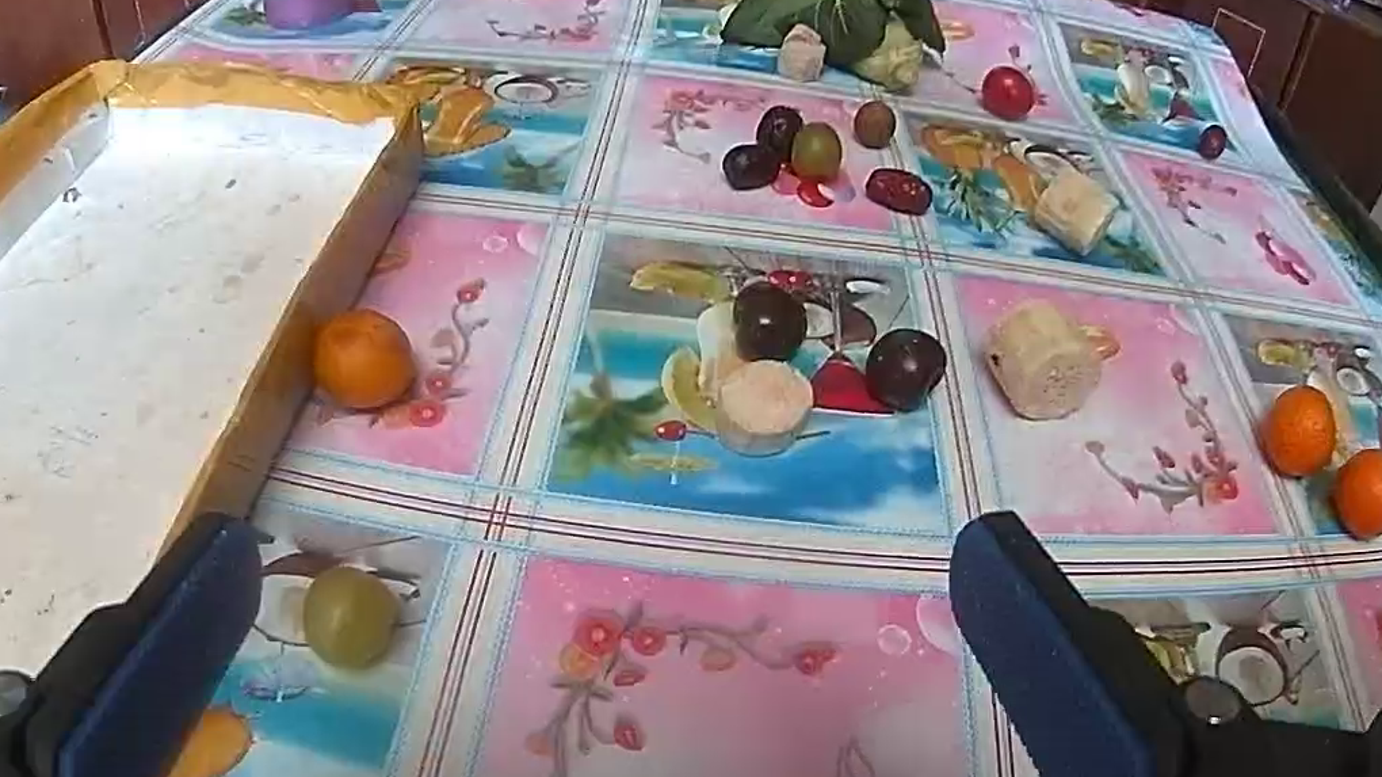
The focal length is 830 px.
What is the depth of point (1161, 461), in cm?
24.8
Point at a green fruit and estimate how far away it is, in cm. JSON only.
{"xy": [347, 612], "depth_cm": 18.5}
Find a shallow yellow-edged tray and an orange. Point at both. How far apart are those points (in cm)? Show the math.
Shallow yellow-edged tray: at (69, 361), depth: about 26.6 cm
Orange: at (362, 355), depth: about 24.8 cm
Difference across the image: about 12.6 cm
Depth difference = 26.6 - 24.8 = 1.8 cm
Straight-line distance = sqrt(difference across the image^2 + depth difference^2) = sqrt(12.6^2 + 1.8^2) = 12.7 cm
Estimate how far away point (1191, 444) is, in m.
0.25
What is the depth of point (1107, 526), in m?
0.23
